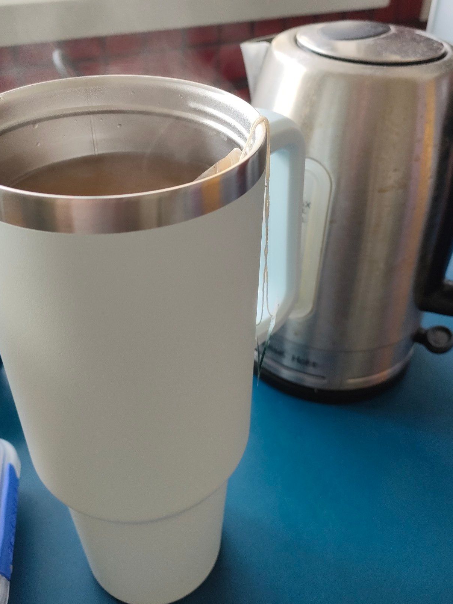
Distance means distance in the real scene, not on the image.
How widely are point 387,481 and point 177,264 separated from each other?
365 millimetres

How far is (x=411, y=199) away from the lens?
1.49ft

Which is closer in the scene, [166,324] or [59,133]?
[166,324]

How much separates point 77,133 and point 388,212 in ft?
0.85

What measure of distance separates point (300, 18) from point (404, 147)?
0.49 m

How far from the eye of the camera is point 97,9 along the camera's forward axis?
0.64 metres

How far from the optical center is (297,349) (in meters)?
0.56

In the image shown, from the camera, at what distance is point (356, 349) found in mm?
541

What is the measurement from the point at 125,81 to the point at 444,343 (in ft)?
1.36

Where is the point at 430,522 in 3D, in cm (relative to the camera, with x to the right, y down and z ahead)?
(18, 19, 48)

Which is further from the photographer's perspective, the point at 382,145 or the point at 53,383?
the point at 382,145

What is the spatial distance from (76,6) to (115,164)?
0.40 metres

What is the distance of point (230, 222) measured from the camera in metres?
0.26

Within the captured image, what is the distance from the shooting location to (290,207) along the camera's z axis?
389 mm

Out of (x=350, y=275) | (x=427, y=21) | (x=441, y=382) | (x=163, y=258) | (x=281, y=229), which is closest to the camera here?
(x=163, y=258)

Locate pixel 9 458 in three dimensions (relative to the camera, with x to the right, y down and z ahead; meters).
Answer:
(-0.19, 0.14, 0.51)

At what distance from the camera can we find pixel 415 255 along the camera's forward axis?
49 centimetres

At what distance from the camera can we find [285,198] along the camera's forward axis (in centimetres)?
39

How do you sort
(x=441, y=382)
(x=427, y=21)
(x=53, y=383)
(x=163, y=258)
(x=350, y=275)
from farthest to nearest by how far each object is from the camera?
(x=427, y=21)
(x=441, y=382)
(x=350, y=275)
(x=53, y=383)
(x=163, y=258)

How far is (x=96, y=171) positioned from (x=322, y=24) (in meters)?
0.31

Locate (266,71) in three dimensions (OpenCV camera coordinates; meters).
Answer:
(0.04, -0.21, 0.50)

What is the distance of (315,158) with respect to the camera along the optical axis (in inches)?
18.0

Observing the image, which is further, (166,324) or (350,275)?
(350,275)
